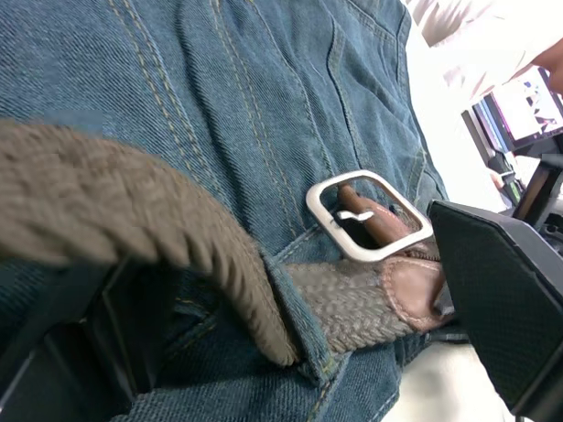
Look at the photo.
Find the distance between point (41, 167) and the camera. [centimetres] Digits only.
5.9
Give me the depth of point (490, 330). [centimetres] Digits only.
7.4
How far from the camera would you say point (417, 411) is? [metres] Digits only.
0.186
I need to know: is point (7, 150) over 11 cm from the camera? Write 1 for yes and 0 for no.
0
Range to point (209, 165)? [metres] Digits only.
0.127
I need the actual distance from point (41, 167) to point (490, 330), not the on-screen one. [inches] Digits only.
3.5
